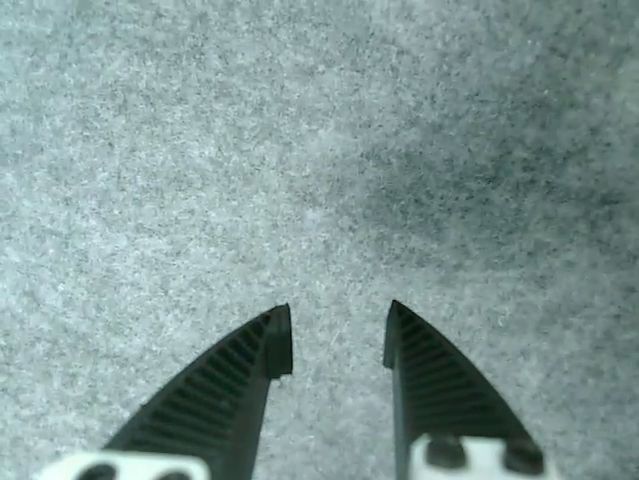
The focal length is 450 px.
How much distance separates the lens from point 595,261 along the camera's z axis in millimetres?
176

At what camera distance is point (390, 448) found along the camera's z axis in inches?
7.92

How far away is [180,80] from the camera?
0.567 ft

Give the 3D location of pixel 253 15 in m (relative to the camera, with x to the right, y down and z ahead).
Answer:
(-0.024, -0.082, 0.165)

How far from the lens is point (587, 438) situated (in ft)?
0.63

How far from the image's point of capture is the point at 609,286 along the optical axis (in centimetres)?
17.7

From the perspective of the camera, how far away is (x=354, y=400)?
0.647ft

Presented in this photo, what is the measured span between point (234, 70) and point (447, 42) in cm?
7.9

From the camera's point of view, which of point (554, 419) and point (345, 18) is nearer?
point (345, 18)

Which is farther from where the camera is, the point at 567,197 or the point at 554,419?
the point at 554,419

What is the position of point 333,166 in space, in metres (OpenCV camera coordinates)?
(0.006, -0.029, 0.175)

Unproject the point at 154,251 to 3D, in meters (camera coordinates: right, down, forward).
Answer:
(-0.068, 0.005, 0.189)

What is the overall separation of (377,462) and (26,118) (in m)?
0.21

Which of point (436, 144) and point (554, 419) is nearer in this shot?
point (436, 144)

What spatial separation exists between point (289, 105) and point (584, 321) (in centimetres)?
14.5

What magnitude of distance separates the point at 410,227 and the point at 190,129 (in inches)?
3.73

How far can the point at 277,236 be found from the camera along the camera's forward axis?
184 mm

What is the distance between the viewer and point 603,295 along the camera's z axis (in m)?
0.18

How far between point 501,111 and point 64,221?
0.587ft

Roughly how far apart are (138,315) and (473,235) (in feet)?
0.47

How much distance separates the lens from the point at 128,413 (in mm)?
209
